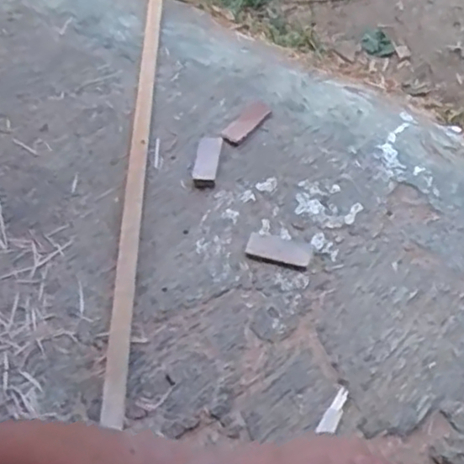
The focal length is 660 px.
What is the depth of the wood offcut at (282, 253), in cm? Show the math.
Edge pixels: (247, 242), (312, 258)
Actual size ≈ 7.9 cm
Apparent size = √((312 - 247)² + (258 - 242)²) = 67 px
Distance from the camera = focal length · actual size / apparent size = 660 · 7.9 / 67 = 77.8 cm
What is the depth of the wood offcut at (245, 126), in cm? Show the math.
Edge pixels: (226, 141), (266, 104)
Actual size ≈ 7.3 cm
Apparent size = √((266 - 226)² + (141 - 104)²) = 54 px
Distance from the camera = focal length · actual size / apparent size = 660 · 7.3 / 54 = 89.2 cm
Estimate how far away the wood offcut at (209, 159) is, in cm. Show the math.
Edge pixels: (211, 136), (201, 188)
Actual size ≈ 6.8 cm
Apparent size = √((211 - 201)² + (188 - 136)²) = 53 px
Distance from the camera = focal length · actual size / apparent size = 660 · 6.8 / 53 = 84.7 cm
